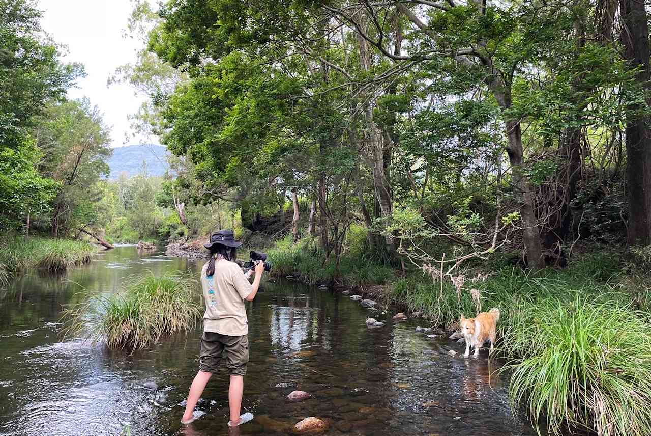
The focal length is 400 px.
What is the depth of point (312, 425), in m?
4.355
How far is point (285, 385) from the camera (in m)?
5.621
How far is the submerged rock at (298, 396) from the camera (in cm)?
519.1
